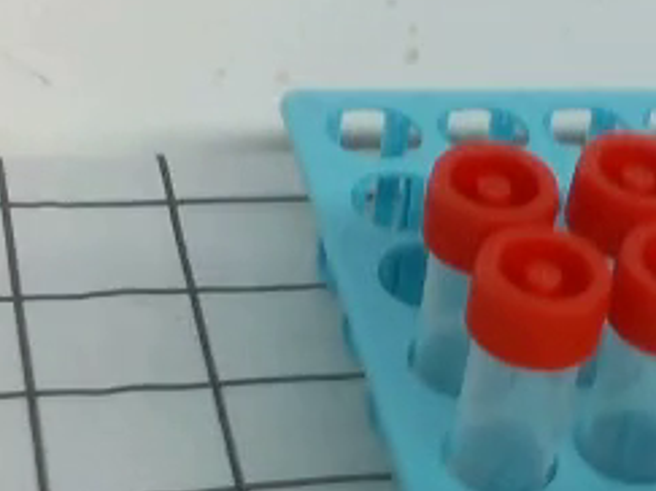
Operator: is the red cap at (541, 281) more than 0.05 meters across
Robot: No
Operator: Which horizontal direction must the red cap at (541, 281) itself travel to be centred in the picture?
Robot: Left
